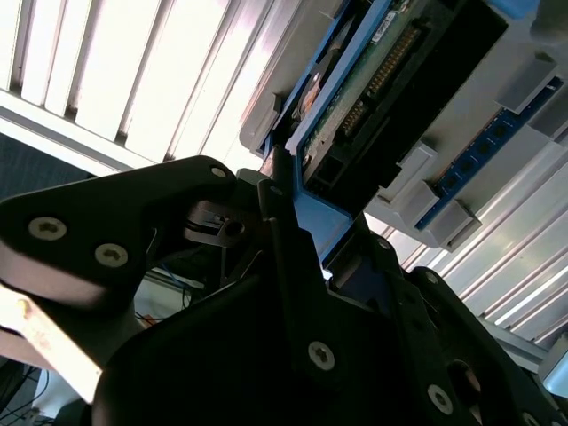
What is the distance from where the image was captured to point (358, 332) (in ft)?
0.27

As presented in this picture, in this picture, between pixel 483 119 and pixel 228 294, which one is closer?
pixel 228 294

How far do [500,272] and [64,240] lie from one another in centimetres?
38.0

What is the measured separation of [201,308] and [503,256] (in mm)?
348

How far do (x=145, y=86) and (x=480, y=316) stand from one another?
395mm

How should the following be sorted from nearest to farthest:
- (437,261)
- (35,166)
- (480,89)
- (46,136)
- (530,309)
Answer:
(480,89)
(46,136)
(437,261)
(530,309)
(35,166)

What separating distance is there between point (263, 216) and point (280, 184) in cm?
2.4

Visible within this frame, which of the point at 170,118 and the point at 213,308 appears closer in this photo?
the point at 213,308

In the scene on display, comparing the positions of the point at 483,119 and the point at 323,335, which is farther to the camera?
the point at 483,119

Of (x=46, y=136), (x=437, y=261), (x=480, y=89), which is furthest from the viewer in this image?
(x=437, y=261)

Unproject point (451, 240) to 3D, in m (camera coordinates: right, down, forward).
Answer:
(0.140, 0.024, 0.290)

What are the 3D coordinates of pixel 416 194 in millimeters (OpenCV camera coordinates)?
(108, -13, 283)

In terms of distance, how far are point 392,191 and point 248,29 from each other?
0.522 feet

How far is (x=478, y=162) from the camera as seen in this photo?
0.25 m

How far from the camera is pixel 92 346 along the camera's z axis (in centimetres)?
6.1

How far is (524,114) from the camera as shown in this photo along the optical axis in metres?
0.23

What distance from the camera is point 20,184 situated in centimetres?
124.0

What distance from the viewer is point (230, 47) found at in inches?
9.47

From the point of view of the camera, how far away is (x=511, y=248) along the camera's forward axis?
328 millimetres

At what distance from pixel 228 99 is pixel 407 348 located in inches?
8.90

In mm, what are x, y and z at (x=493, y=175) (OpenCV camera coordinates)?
(169, -29, 280)

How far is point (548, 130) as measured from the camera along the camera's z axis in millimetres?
245

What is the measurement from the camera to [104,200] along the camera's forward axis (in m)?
0.08
